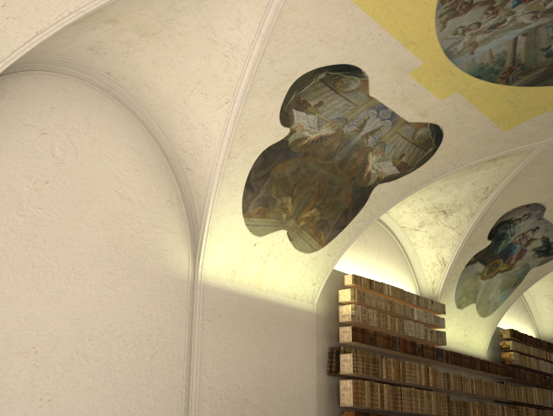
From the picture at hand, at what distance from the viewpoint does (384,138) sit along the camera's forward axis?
12729 millimetres

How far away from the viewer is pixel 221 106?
1073 centimetres

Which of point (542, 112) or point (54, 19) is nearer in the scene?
point (54, 19)

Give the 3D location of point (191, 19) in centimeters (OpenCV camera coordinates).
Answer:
(-112, -246, 971)

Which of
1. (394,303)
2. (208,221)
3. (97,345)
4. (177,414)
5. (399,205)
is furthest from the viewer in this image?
(399,205)

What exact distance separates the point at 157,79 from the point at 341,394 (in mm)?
6638

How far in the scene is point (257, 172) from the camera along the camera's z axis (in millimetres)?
11693

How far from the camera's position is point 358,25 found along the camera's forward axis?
10265 mm

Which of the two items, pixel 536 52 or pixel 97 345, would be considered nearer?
pixel 97 345

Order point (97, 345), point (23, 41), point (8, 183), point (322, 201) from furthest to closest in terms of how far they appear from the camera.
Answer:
1. point (322, 201)
2. point (97, 345)
3. point (8, 183)
4. point (23, 41)

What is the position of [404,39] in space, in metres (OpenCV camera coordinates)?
(1.84, -2.42, 10.76)

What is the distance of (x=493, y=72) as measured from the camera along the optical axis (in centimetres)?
1195

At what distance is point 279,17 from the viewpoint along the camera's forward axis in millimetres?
9695

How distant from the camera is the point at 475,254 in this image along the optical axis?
1745cm

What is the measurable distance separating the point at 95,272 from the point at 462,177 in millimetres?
8346

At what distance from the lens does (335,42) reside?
10.4 meters

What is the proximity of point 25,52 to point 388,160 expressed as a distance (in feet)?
22.7

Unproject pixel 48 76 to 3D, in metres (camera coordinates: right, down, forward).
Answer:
(-3.07, -1.77, 9.97)

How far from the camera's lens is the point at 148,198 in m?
11.1

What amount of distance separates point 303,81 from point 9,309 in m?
5.10

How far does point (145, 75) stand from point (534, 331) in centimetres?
1705

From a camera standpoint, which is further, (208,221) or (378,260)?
(378,260)

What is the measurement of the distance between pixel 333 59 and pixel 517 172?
6.28 meters
